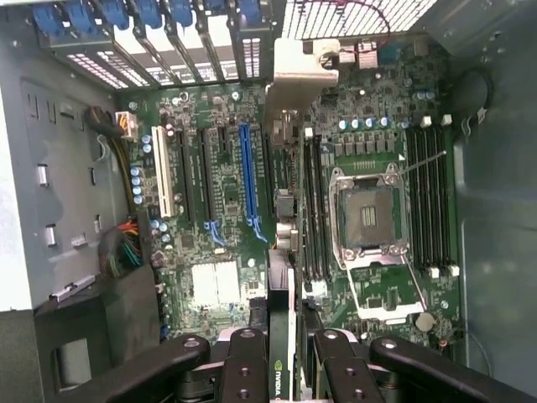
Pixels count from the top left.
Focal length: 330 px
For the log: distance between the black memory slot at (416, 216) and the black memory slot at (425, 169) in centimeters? 5
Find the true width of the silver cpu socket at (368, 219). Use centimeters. 8
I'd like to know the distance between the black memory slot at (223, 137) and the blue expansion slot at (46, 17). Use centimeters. 16
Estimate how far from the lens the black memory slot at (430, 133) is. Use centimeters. 32
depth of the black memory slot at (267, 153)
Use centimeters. 32
